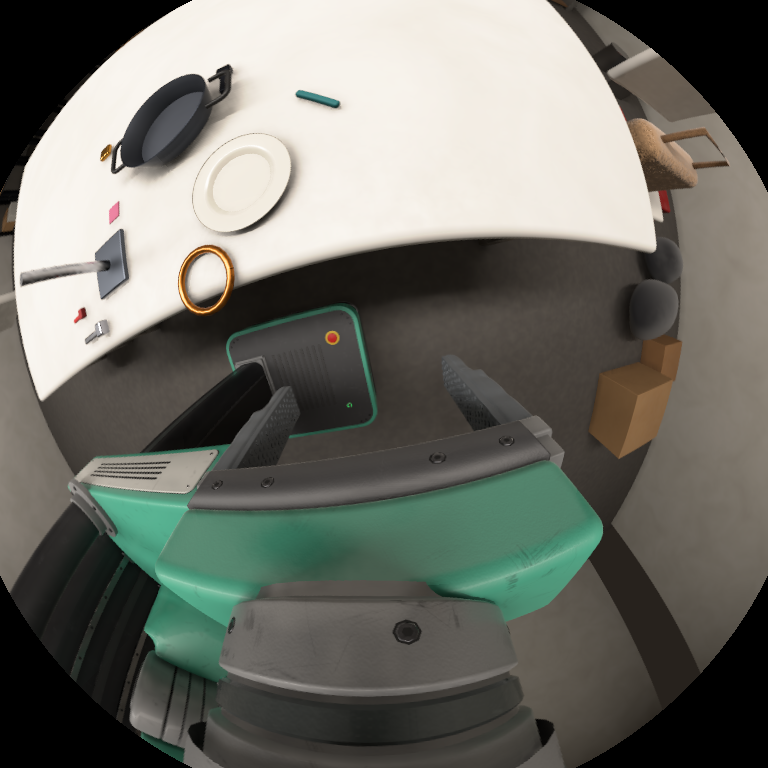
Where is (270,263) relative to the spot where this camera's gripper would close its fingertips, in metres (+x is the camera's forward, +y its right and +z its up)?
(0.099, -0.133, 0.155)

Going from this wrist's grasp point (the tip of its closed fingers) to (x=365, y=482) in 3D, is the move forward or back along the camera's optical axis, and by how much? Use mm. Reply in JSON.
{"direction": "back", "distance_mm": 122}

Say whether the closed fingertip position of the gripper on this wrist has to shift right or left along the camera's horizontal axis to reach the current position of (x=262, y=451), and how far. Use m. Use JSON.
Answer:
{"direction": "left", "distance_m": 0.052}

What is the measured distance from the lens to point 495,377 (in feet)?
3.99

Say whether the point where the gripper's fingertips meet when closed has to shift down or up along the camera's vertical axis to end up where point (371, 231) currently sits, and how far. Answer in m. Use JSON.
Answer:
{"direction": "up", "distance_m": 0.187}

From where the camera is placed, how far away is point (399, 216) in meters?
0.27

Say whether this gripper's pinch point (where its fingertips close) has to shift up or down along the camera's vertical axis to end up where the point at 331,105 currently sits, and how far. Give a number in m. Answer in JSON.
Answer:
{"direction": "up", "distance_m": 0.366}

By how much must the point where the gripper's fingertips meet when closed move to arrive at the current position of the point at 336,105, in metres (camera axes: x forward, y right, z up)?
(0.006, -0.050, 0.364)

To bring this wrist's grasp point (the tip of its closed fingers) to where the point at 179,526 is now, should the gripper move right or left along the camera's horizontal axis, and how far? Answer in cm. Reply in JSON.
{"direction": "left", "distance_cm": 4.7}

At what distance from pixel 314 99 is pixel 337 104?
35mm

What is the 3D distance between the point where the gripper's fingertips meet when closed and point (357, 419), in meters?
0.81

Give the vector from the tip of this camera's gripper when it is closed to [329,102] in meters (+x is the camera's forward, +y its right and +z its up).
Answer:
(0.001, -0.059, 0.368)

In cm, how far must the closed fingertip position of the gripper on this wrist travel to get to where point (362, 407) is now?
77.8

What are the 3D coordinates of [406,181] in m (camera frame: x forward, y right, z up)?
(0.252, 0.028, 0.251)

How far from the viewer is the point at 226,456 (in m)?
0.10

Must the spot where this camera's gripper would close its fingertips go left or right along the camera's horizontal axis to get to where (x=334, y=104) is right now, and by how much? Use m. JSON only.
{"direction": "left", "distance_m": 0.052}

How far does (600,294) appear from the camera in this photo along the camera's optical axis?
1.06 meters

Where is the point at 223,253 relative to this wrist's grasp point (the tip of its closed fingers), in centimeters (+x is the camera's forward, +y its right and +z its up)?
(7.6, -19.6, 17.1)
